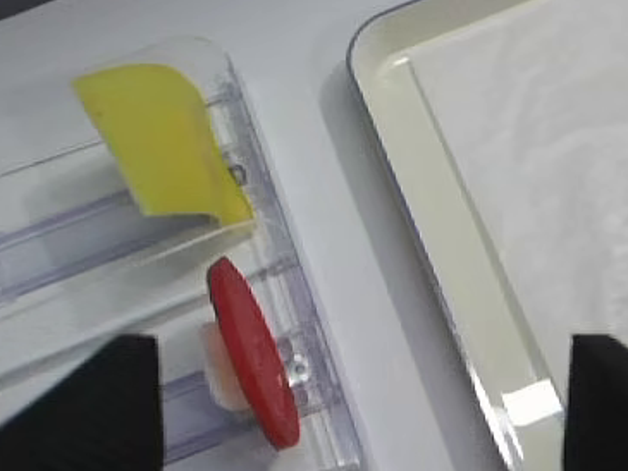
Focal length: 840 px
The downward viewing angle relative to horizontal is 67°.
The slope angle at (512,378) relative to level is 1°.
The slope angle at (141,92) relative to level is 54°.
